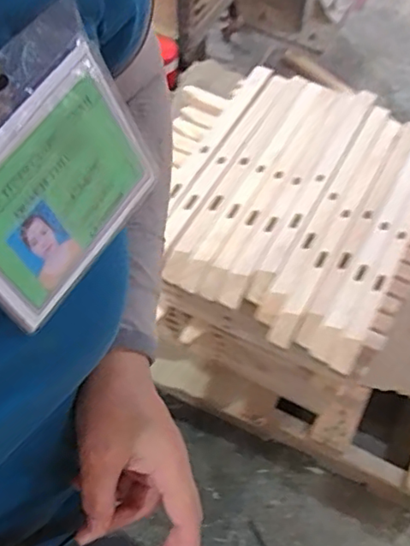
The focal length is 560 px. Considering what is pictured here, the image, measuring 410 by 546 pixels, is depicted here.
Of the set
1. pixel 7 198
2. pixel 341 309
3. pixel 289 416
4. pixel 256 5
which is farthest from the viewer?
pixel 256 5

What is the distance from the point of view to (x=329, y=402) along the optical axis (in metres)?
1.23

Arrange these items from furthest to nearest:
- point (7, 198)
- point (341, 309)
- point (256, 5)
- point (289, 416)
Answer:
point (256, 5) > point (289, 416) > point (341, 309) > point (7, 198)

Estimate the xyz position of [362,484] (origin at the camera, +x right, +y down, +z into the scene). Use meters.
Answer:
(0.370, 0.496, 1.246)

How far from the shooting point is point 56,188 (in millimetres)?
233

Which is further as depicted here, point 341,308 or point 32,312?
point 341,308

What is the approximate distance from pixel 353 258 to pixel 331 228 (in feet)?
0.24

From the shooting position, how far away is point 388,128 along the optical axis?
3.816 ft

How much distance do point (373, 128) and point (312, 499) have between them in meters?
0.81

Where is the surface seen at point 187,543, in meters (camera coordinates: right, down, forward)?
(-0.010, 0.157, 0.308)

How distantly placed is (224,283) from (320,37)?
1.55 m

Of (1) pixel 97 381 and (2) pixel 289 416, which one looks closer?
(1) pixel 97 381

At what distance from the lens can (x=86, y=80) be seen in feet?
0.79

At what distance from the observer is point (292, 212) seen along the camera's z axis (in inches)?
40.10

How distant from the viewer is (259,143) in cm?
111.2

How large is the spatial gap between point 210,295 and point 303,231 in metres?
0.20

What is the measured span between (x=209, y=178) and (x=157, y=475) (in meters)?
0.80

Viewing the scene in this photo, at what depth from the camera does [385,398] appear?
1386mm

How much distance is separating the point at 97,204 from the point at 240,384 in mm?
1063

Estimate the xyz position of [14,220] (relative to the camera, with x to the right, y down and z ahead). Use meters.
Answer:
(-0.070, -0.018, 0.220)

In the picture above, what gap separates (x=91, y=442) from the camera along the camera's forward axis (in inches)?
12.21

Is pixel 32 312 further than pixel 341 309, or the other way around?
pixel 341 309

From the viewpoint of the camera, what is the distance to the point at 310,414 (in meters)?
1.24
